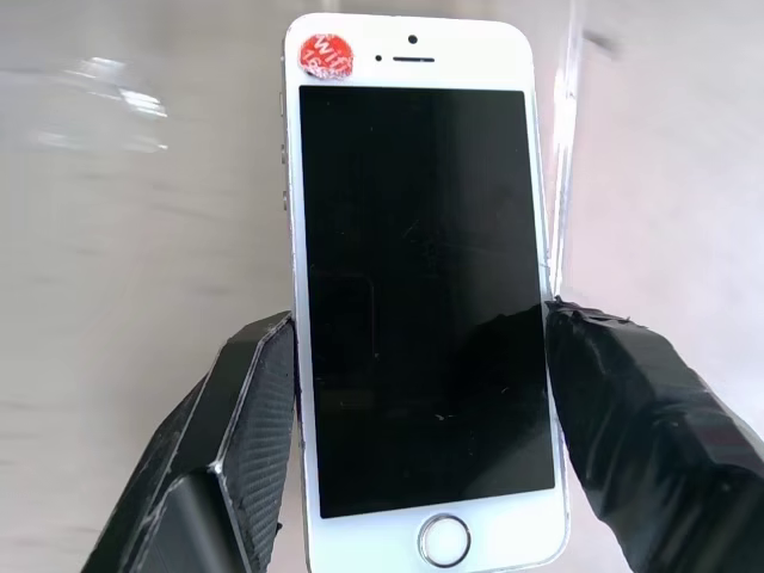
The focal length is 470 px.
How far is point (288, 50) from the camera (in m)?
0.10
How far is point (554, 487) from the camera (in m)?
0.10
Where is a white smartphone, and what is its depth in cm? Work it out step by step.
Location: (417, 297)
Endpoints: (295, 299), (546, 285)
Apparent size = √((546 − 295)² + (299 − 285)²) = 251 px
Real size ≈ 5.4 cm
Depth = focal length × real size / apparent size = 470 × 5.4 / 251 = 10.1 cm
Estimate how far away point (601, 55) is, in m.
0.12
